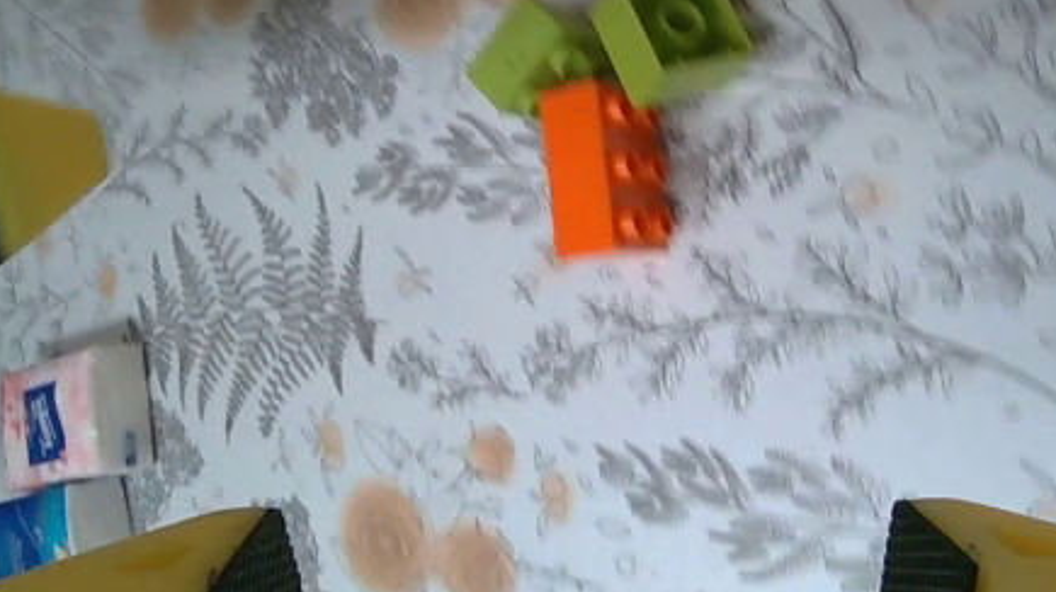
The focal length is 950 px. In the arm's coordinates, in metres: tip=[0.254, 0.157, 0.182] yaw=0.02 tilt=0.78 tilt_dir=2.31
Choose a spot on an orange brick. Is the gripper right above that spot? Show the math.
Orange brick: at (608, 168)
Where the gripper would land: (956, 392)
Error right in the image ≈ -0.080 m
Error up in the image ≈ 0.060 m
Image right, in the arm's axes = (cos(yaw), sin(yaw)) = (cos(0.02), sin(0.02)) = (1.000, 0.020)
Image up, in the arm's axes = (-sin(yaw), cos(yaw)) = (-0.020, 1.000)
Move = error right × image right + error up × image up = -0.080 × (1.000, 0.020) + 0.060 × (-0.020, 1.000) = (-0.081, 0.058) m
New position = tip + move = (0.254, 0.157) + (-0.081, 0.058) = (0.173, 0.215) m
Distance to move = √((-0.081)² + 0.058²) = 0.100 m
Lined up (within 0.02 m)? 0.100 ≥ 0.02, so no
